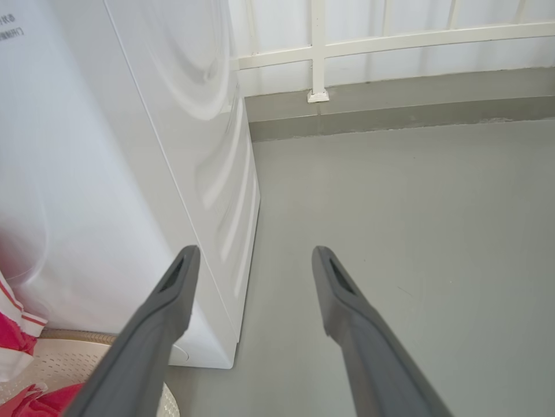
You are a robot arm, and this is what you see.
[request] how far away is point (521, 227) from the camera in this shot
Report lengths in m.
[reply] 0.623 metres
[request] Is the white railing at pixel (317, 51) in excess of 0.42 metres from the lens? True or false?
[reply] True
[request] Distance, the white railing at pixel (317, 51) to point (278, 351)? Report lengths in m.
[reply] 0.887 metres
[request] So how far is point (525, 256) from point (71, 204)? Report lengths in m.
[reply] 0.727 metres
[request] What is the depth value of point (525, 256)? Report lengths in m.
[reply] 0.568 metres
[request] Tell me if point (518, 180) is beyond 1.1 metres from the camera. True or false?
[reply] False
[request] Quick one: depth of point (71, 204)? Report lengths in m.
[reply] 0.206 metres
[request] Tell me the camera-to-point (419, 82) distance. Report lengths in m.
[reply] 1.084 metres
